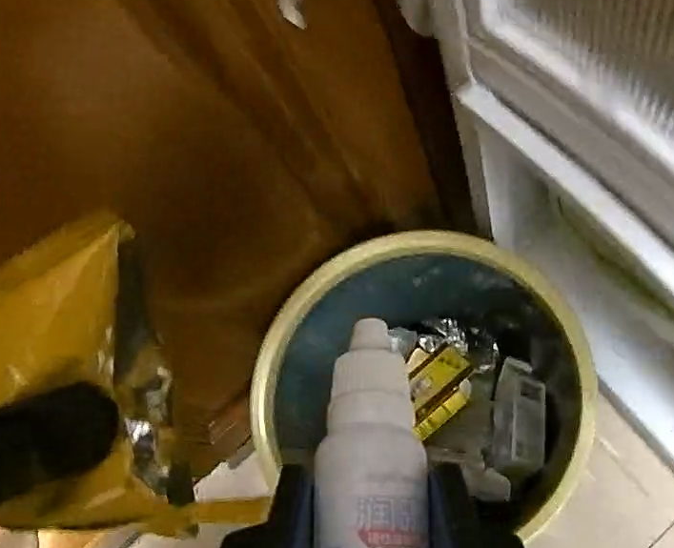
Input: What depth would a depth sensor at the camera report for the surface at (x=88, y=3)?
Output: 18.9 cm.
Input: What is the true 3D distance from the surface at (x=460, y=116) to the surface at (x=216, y=330)?
Output: 23.4 cm.
Input: Tell which is farther away: the surface at (x=102, y=334) or the surface at (x=216, y=330).
Output: The surface at (x=216, y=330).
Input: How much distance separates the camera from the surface at (x=22, y=408)?
Output: 10.8 cm.
Input: What's the camera's distance to the surface at (x=526, y=83)?
Output: 21.7 cm.
Input: Is the surface at (x=643, y=412) or is the surface at (x=460, y=116) the farther one from the camera?
Output: The surface at (x=643, y=412).
